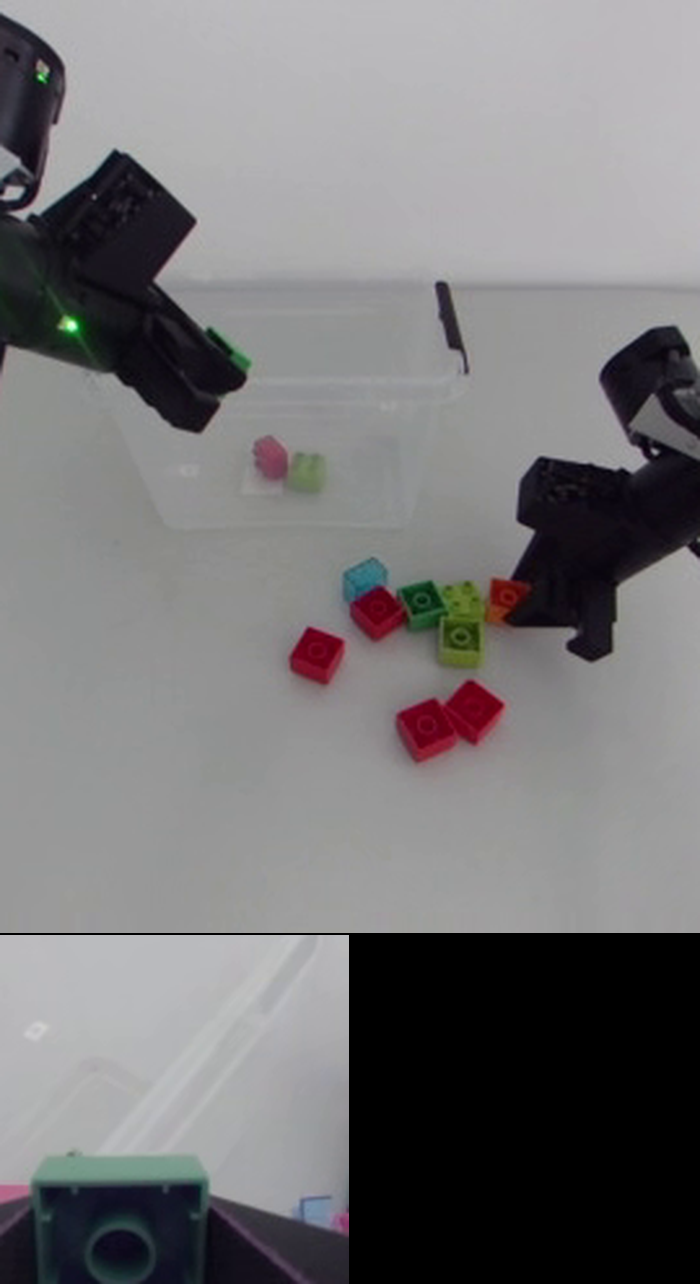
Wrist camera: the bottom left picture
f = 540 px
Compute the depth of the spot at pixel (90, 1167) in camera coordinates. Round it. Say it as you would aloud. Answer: ten centimetres
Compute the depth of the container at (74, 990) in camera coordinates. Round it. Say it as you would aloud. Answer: thirty-six centimetres
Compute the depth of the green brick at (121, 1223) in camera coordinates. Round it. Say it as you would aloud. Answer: nine centimetres
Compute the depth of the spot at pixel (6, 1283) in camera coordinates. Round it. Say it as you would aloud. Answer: eight centimetres
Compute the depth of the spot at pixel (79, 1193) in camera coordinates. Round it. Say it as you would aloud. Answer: nine centimetres
